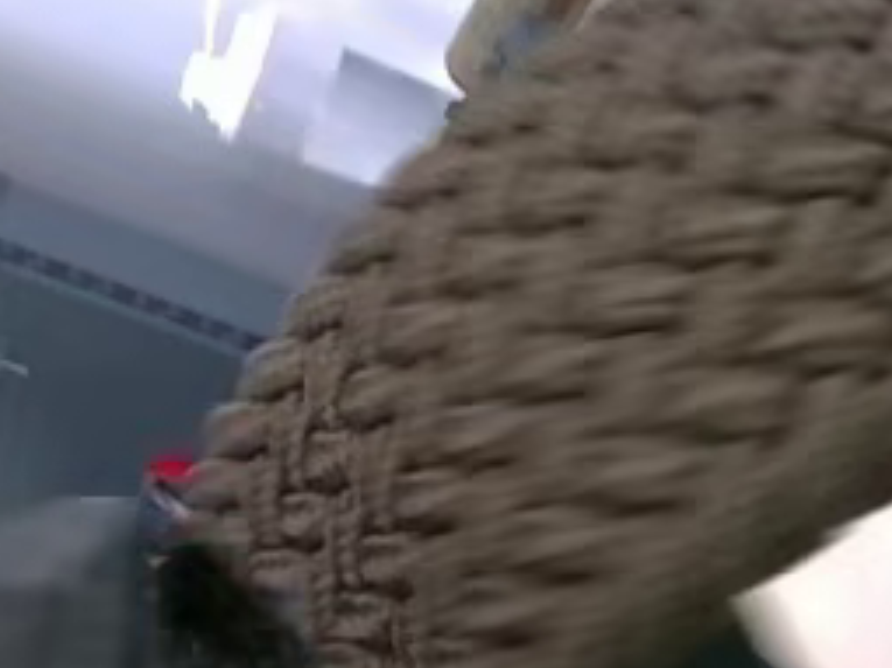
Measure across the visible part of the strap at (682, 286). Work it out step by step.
Real size ≈ 3.0 cm
Edges: (508, 74), (868, 512)
Apparent size = sqrt((868 - 508)^2 + (512 - 74)^2) = 567 px
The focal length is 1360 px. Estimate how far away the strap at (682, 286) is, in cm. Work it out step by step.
Distance = focal length * real size / apparent size = 1360 * 3.0 / 567 = 7.2 cm
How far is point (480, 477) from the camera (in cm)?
7.1
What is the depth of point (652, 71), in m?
0.071
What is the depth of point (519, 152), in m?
0.073
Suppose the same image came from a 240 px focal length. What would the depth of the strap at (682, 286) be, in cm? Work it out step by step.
Distance = focal length * real size / apparent size = 240 * 3.0 / 567 = 1.3 cm
